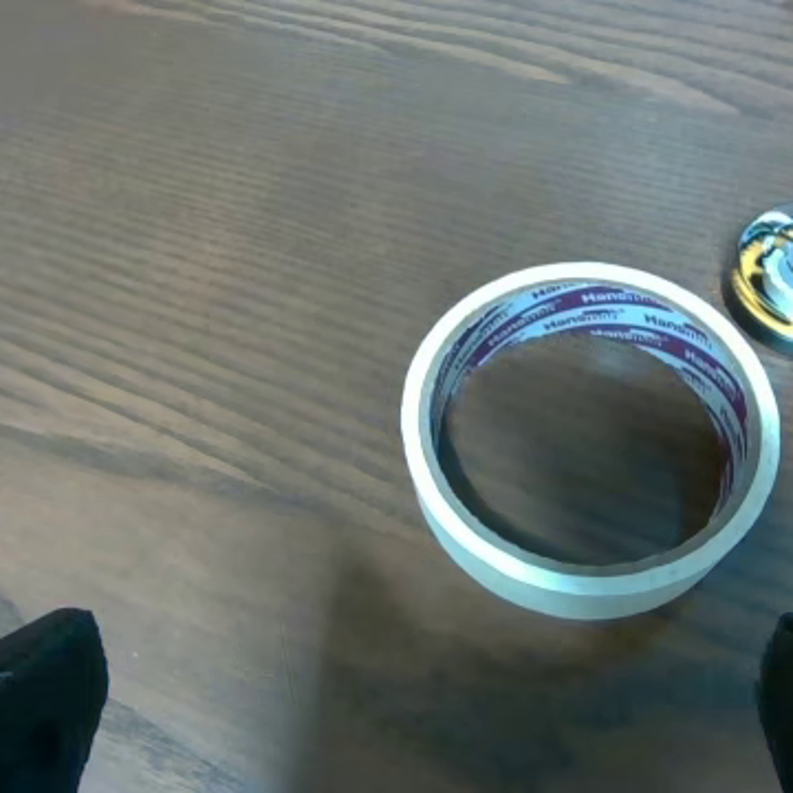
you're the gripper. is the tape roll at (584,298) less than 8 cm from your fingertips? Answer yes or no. No.
